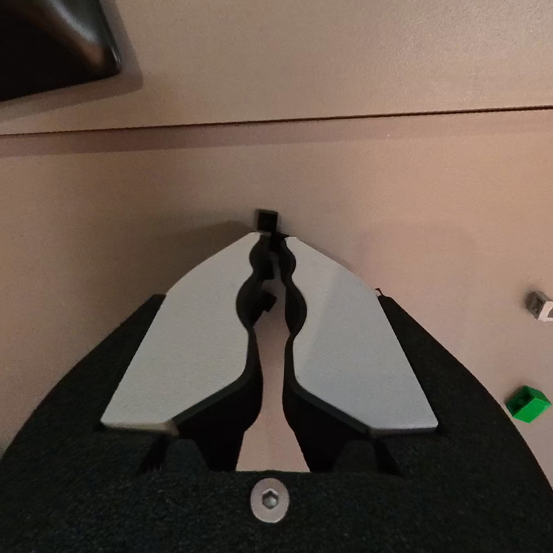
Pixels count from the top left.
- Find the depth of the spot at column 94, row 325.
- Roughly 18.2 centimetres
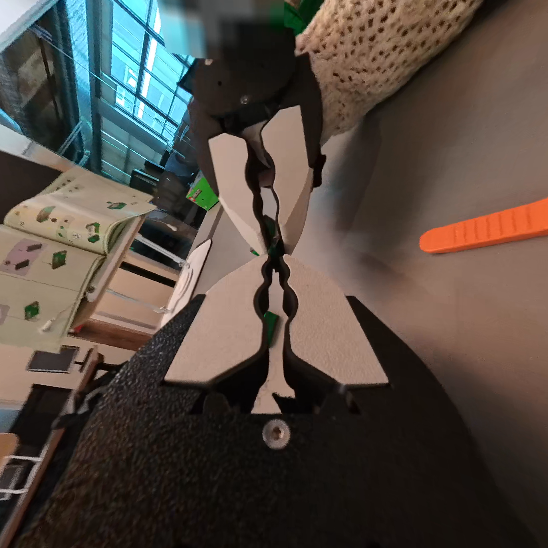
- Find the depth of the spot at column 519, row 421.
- Roughly 8.6 centimetres
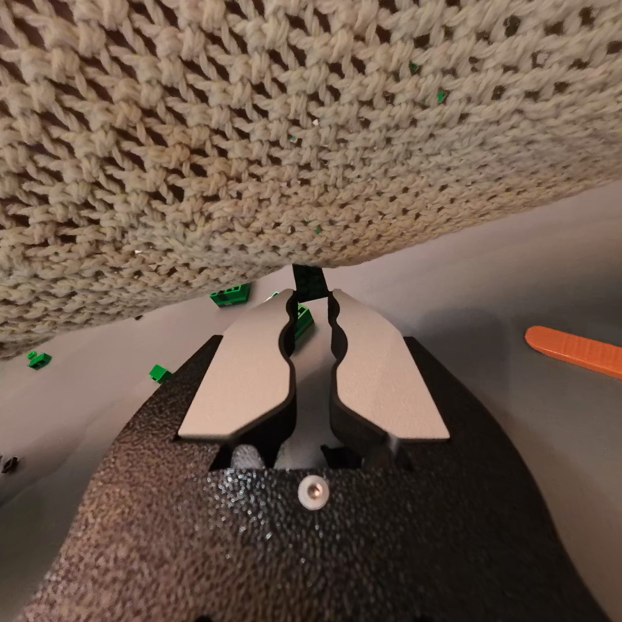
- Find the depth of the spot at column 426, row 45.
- Roughly 6.6 centimetres
